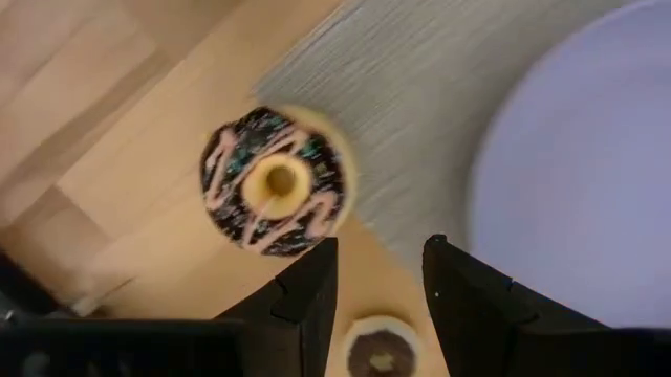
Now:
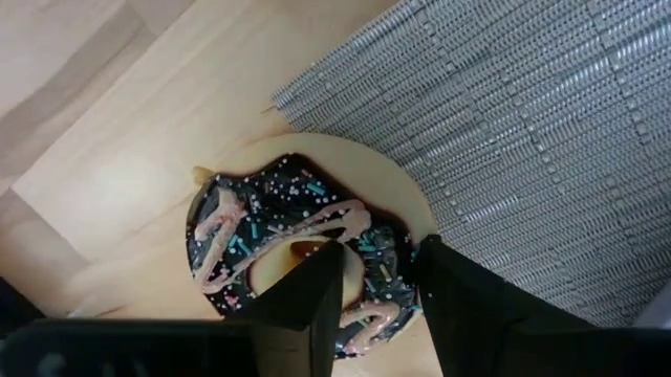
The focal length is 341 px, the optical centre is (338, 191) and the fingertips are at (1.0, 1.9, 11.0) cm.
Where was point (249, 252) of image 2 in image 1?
[240, 169]
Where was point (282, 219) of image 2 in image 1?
[257, 142]
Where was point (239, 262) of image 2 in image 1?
[234, 177]
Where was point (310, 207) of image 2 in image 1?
[273, 132]
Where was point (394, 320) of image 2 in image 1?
[337, 201]
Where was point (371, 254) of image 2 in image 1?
[312, 156]
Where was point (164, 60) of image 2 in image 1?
[182, 76]
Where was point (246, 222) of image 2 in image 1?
[237, 149]
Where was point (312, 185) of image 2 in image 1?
[272, 119]
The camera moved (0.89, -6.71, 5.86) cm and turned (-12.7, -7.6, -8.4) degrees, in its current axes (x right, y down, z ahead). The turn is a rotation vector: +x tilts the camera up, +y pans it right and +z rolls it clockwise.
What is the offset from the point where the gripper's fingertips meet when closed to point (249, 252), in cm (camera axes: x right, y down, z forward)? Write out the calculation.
In image 1: (240, 169)
Lens distortion: small
Without the rotation = (240, 169) rotated by (12.7, 7.6, 8.4) degrees = (294, 81)
Parallax in y = 81 - 252 = -171 px
Pixels from centre = 81 - 191 = -110 px
Depth = (focal length * move down - pixels from centre * move ahead) / parallax = (341 * (-6.71) - (-110) * 5.86) / (-171) = (-2288.11 - (-644.6)) / (-171) = -1643.51 / (-171) = 9.6 cm
Right of the camera = (x - centre x) * depth / focal length = (249 - 338) * 9.6 / 341 = -2.5 cm
Down from the camera = (y - centre y) * depth / focal length = (252 - 191) * 9.6 / 341 = 1.7 cm
Offset = (right, down, depth) - fingertips = (-2.5, 1.7, 9.6) - (1.0, 1.9, 11.0) = (-3.5, -0.2, -1.4) cm
If I closed now, would that point be between the fingertips? maybe
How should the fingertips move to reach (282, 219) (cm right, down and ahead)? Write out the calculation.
In image 1: (257, 142)
Lens distortion: small
Without the rotation = (257, 142) rotated by (12.7, 7.6, 8.4) degrees = (314, 54)
Parallax in y = 54 - 219 = -165 px
Pixels from centre = 54 - 191 = -137 px
Depth = (focal length * move down - pixels from centre * move ahead) / parallax = (341 * (-6.71) - (-137) * 5.86) / (-165) = (-2288.11 - (-802.82)) / (-165) = -1485.29 / (-165) = 9.0 cm
Right of the camera = (x - centre x) * depth / focal length = (282 - 338) * 9.0 / 341 = -1.5 cm
Down from the camera = (y - centre y) * depth / focal length = (219 - 191) * 9.0 / 341 = 0.7 cm
Offset = (right, down, depth) - fingertips = (-1.5, 0.7, 9.0) - (1.0, 1.9, 11.0) = (-2.5, -1.2, -2.0) cm
If I closed now, would that point be between the fingertips? maybe
